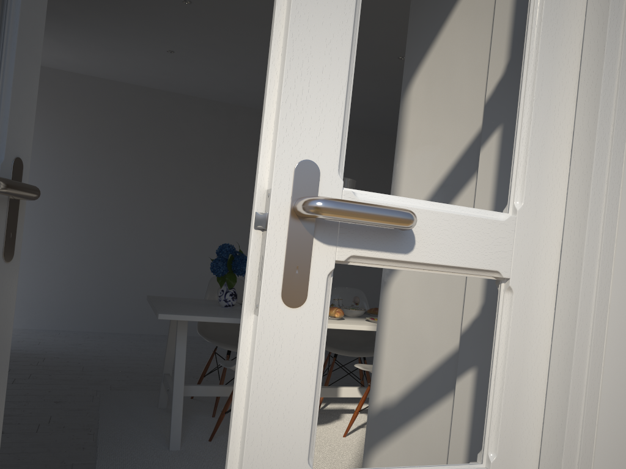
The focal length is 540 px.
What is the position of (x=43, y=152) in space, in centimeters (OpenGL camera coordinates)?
(-264, 101, -531)

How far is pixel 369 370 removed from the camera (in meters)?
2.78

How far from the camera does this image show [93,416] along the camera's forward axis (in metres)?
2.96

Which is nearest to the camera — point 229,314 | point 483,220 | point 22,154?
point 483,220

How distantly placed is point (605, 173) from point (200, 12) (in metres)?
3.39

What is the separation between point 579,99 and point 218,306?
2.36 metres

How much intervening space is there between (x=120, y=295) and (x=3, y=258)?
4.73 m

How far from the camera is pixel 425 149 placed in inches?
64.7

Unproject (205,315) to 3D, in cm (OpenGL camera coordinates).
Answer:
(-51, -29, -259)

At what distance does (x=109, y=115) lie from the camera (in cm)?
551

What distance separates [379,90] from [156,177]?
2479 mm

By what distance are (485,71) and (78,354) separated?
4.06 metres

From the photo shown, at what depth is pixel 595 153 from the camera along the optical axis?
92cm

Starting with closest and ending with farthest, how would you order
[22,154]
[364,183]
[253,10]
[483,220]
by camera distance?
[483,220], [22,154], [253,10], [364,183]

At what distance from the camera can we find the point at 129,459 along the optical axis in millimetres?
2426

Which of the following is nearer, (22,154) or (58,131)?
(22,154)

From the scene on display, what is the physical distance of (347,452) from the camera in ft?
9.21

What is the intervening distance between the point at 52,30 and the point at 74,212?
180 centimetres

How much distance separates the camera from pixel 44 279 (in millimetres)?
5355

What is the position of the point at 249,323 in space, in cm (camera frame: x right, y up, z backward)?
(-9, -10, -80)

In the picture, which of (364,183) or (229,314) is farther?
(364,183)

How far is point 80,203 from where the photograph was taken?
17.9ft

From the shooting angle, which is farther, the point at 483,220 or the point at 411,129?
the point at 411,129
